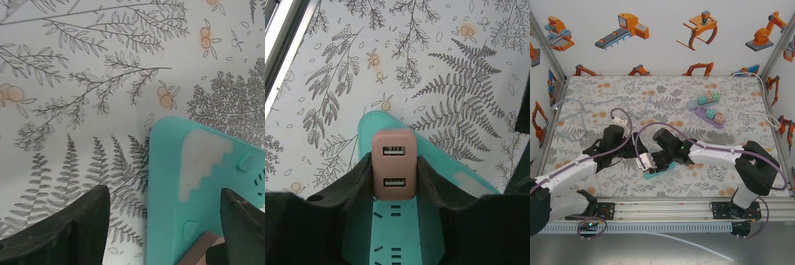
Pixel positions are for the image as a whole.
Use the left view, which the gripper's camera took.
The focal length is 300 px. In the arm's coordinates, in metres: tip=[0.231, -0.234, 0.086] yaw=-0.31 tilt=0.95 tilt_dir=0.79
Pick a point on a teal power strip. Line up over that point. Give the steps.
Teal power strip: pixel (176, 223)
Spot straight below the gripper: (107, 175)
Offset right in the picture ≈ 0.030 m
Offset up in the picture ≈ -0.029 m
Picture right, in the arm's axes = (cos(yaw), sin(yaw)) = (cos(-0.31), sin(-0.31)) = (0.952, -0.305)
Picture up, in the arm's axes = (-sin(yaw), cos(yaw)) = (0.305, 0.952)
Move = offset right · picture right + offset up · picture up = 0.030 · (0.952, -0.305) + (-0.029) · (0.305, 0.952) = (0.020, -0.037) m
New position = tip + move = (0.231, -0.234) + (0.020, -0.037) = (0.251, -0.271) m
Length of the move = √(0.020² + (-0.037)²) = 0.042 m
Lined up before the move (within 0.02 m)? 0.042 ≥ 0.02, so no
